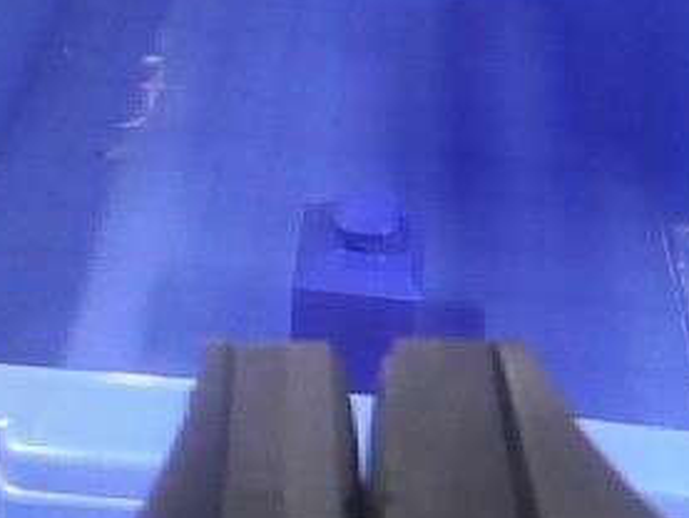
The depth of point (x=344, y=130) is 59.7 centimeters.
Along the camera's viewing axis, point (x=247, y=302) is 51.1 centimeters out.
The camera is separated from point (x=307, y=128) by 59.7 centimeters.
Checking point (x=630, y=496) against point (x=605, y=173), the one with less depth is point (x=630, y=496).
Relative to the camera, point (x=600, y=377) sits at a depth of 49.5 centimeters.
